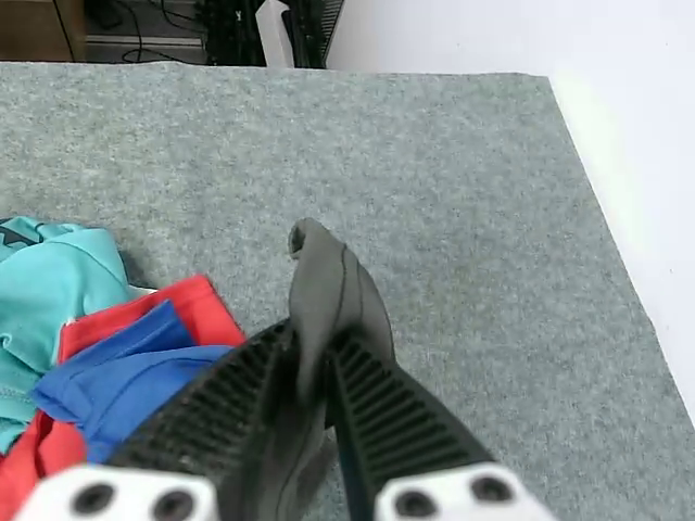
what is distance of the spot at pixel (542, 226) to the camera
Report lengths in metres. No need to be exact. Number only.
0.46
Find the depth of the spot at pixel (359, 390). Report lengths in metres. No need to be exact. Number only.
0.10
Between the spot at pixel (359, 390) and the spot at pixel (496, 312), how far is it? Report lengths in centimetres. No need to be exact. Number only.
34
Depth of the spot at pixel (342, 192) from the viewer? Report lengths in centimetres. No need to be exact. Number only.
43
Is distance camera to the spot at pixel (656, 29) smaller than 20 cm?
No.
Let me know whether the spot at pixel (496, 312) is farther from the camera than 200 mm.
Yes.
